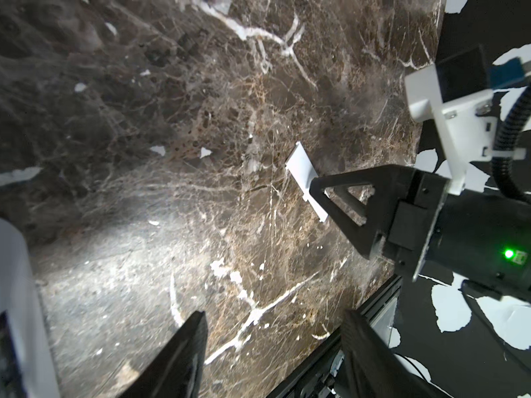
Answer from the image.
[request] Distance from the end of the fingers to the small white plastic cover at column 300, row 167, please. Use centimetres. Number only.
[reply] 14.1
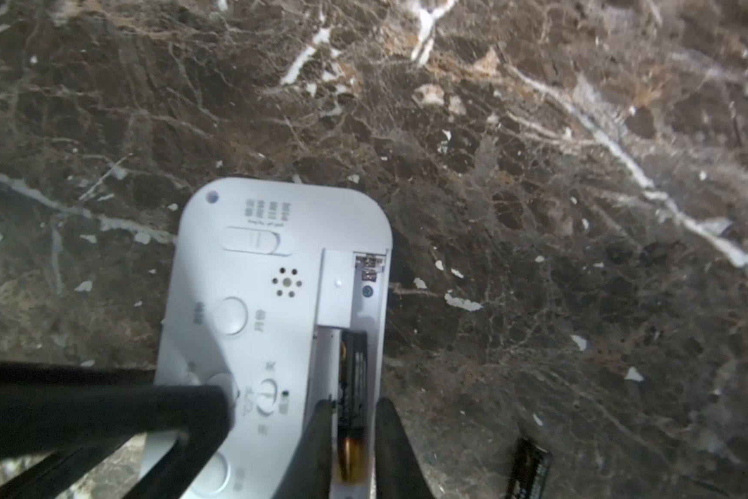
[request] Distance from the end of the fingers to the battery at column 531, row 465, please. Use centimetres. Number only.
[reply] 9.3
